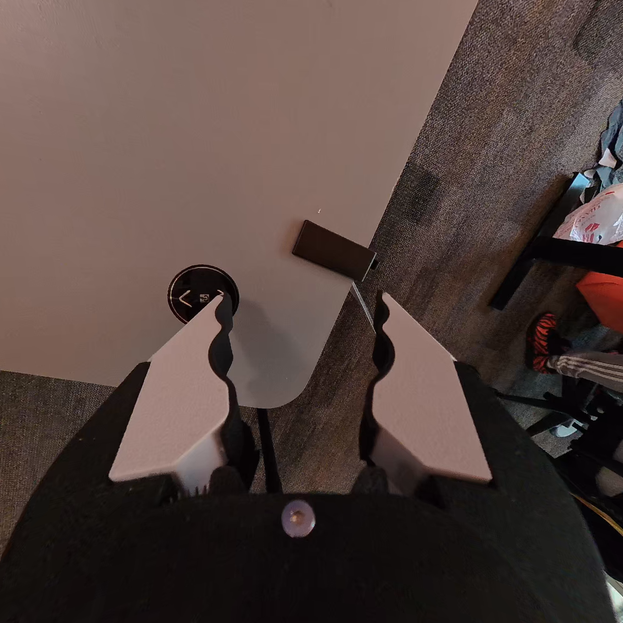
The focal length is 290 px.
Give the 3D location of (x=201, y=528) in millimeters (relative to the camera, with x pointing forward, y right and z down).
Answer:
(46, -19, 37)

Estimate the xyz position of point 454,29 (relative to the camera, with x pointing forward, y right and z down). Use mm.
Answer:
(140, 66, -130)

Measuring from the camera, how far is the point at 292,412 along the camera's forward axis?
4.009 ft

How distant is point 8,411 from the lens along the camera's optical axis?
89.6 cm

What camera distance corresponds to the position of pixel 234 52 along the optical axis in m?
0.12

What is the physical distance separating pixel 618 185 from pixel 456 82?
70.5cm

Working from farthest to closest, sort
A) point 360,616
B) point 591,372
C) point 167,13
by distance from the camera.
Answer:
point 591,372 → point 167,13 → point 360,616

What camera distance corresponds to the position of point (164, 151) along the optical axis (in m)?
0.12

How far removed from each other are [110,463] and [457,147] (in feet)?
3.95

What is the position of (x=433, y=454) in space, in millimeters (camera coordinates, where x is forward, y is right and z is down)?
(64, 27, 32)

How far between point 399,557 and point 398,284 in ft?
3.69

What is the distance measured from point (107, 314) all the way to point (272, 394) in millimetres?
101

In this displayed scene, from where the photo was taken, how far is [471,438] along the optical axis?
0.07 meters

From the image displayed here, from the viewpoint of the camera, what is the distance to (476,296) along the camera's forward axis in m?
1.23

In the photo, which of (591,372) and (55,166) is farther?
(591,372)

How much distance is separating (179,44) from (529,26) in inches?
50.76

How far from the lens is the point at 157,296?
14.5 cm

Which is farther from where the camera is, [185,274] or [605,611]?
[185,274]

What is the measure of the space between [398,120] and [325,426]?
131.4cm

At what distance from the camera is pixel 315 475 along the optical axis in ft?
4.61

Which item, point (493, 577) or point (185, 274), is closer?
point (493, 577)

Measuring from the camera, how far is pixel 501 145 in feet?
3.35

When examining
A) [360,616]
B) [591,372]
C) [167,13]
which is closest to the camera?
[360,616]
